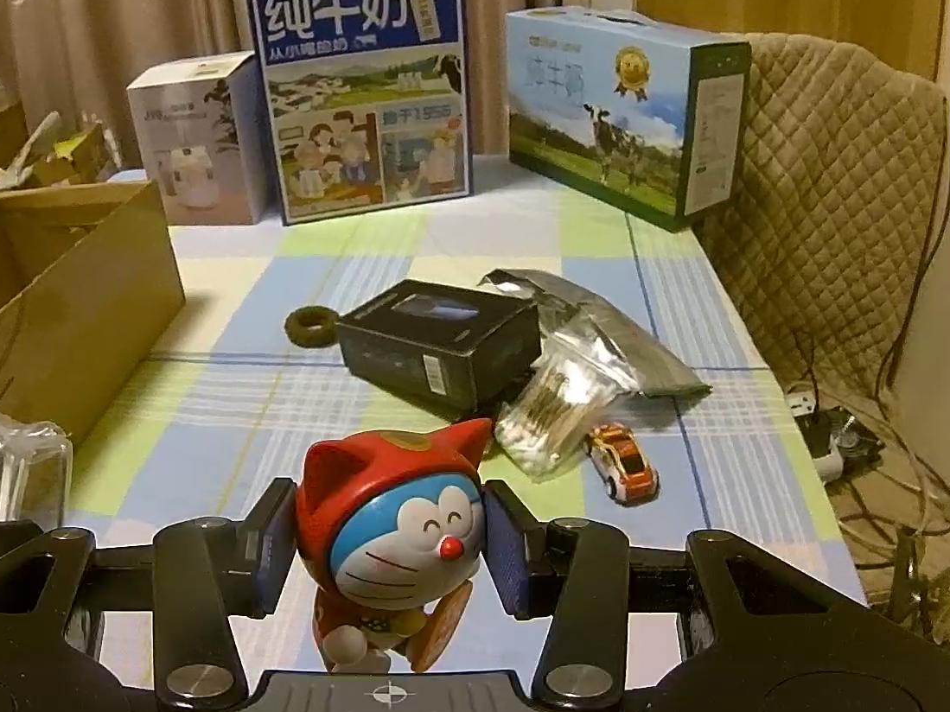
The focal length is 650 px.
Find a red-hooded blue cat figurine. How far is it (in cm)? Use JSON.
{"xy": [387, 507], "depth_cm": 11.6}
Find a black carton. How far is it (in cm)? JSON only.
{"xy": [440, 344], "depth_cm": 41.1}
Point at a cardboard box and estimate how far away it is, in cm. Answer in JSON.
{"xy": [628, 106], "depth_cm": 62.1}
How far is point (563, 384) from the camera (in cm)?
40.9
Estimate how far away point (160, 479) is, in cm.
41.5
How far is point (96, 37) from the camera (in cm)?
162.2
